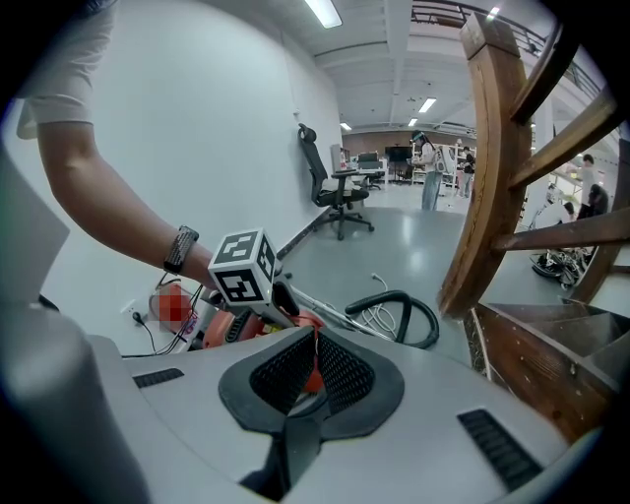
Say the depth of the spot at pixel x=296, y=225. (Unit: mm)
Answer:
1451 millimeters
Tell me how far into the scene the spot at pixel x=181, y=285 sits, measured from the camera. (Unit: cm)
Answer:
54 centimeters
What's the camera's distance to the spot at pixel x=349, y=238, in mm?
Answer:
1465 millimeters
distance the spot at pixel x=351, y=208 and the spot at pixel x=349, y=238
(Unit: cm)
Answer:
36 centimeters
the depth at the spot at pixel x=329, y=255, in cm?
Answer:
125 centimeters
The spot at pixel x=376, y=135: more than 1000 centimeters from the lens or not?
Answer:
No
